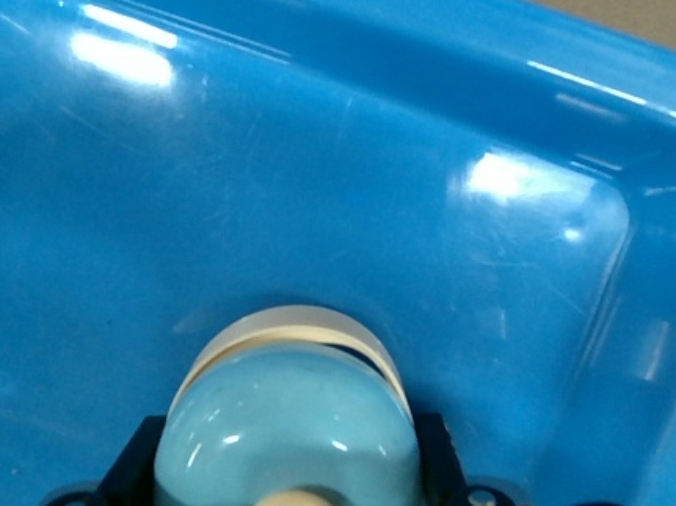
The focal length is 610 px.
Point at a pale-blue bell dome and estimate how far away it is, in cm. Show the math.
Location: (286, 426)
Edges: (157, 448), (417, 448)
Span in the image = 417 - 157 = 260 px
True span ~ 5.3 cm
Depth = focal length * true span / span in the image = 610 * 5.3 / 260 = 12.4 cm
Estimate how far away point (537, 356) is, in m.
0.153
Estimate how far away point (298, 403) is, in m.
0.117
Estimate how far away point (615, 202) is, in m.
0.147
